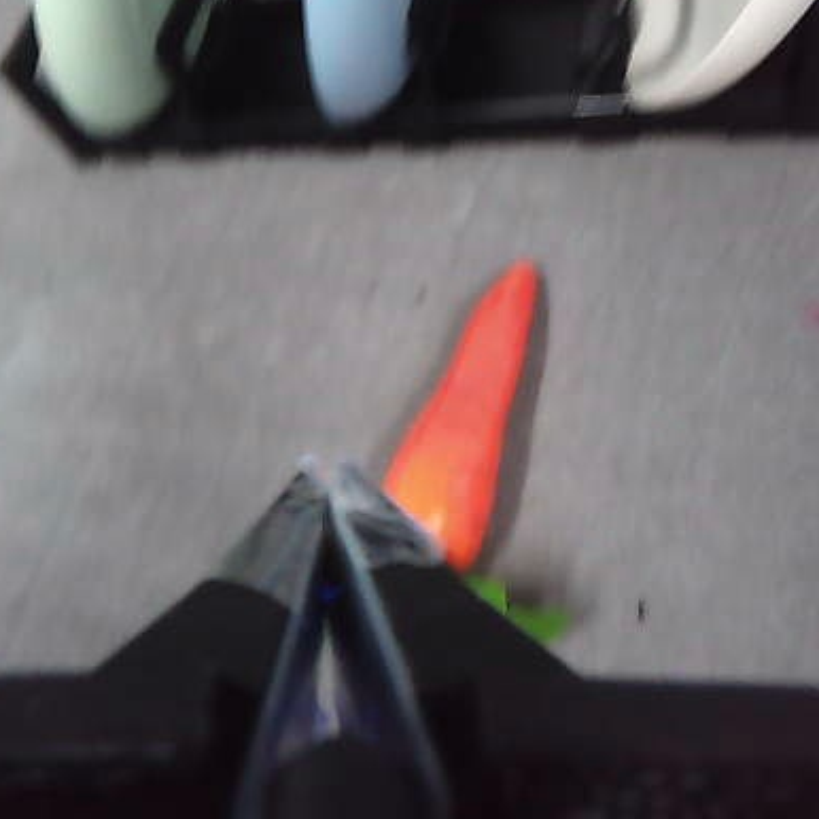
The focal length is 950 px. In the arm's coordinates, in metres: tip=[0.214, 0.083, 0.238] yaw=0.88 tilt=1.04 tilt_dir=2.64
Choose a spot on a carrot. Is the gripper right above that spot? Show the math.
Carrot: at (446, 467)
Where the gripper would land: (547, 796)
Error right in the picture ≈ -0.016 m
Error up in the picture ≈ 0.098 m
Picture right, in the arm's axes = (cos(yaw), sin(yaw)) = (cos(0.88), sin(0.88)) = (0.637, 0.771)
Picture up, in the arm's axes = (-sin(yaw), cos(yaw)) = (-0.771, 0.637)
Move = error right * picture right + error up * picture up = -0.016 * (0.637, 0.771) + 0.098 * (-0.771, 0.637) = (-0.086, 0.050) m
Target = tip + move = (0.214, 0.083) + (-0.086, 0.050) = (0.128, 0.133) m
Distance to move = sqrt((-0.086)^2 + 0.050^2) = 0.099 m
Lined up (within 0.02 m)? 0.099 >= 0.02, so no
